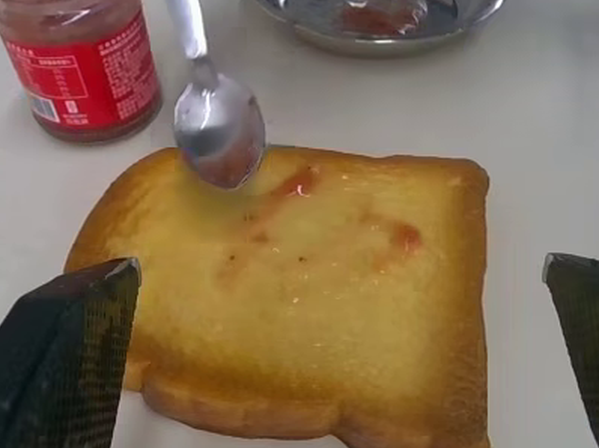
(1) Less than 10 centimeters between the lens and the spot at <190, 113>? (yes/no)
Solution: no
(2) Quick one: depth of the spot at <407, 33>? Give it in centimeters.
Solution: 31.3 centimeters
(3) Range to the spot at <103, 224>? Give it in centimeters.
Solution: 20.9 centimeters
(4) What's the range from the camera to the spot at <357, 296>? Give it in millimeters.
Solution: 186 millimeters
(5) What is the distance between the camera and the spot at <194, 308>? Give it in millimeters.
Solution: 185 millimeters
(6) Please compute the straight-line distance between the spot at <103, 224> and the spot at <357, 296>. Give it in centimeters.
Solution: 9.3 centimeters
